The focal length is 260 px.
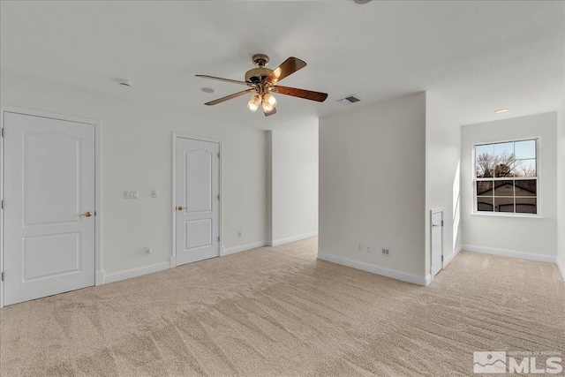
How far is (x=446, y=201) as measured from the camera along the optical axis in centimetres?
429

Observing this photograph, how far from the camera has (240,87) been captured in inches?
125

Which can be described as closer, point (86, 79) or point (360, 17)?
point (360, 17)

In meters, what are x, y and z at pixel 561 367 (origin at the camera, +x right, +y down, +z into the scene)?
(2.03, 1.30, 1.89)

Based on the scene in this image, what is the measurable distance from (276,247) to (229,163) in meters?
2.02

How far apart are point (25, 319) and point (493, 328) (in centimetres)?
452

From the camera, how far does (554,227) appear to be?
4340mm

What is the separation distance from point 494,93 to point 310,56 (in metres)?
2.70

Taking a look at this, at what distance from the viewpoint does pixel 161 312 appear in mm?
2705

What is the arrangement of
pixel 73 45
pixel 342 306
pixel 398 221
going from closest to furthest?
pixel 73 45 < pixel 342 306 < pixel 398 221

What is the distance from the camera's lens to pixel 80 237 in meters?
3.38

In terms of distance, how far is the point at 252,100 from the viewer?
94.0 inches

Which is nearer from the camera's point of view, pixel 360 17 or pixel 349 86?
pixel 360 17

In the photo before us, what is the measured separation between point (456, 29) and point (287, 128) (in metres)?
3.75

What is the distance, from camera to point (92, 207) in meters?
3.46

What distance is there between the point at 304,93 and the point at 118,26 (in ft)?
5.08

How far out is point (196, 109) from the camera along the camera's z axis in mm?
4109

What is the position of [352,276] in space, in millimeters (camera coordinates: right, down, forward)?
(1018, 1281, 3762)

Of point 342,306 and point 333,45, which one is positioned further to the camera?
point 342,306

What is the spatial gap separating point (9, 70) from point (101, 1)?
1.90 meters

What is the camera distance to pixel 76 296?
123 inches

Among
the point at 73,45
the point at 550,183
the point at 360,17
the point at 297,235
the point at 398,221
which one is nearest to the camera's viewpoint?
the point at 360,17

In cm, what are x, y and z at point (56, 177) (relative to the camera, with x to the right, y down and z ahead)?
(-279, -13, 320)
